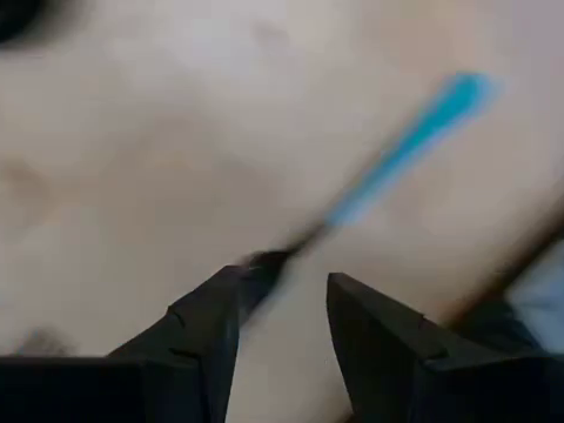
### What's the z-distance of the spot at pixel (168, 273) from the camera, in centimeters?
18.9 centimeters.

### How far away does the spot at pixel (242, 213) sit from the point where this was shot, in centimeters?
19.3 centimeters.

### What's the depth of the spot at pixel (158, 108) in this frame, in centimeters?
17.2 centimeters.

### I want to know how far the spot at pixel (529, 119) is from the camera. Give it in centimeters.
22.8 centimeters.

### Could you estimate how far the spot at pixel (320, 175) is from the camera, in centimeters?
20.1 centimeters.

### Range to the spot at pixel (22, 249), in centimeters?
16.8 centimeters.

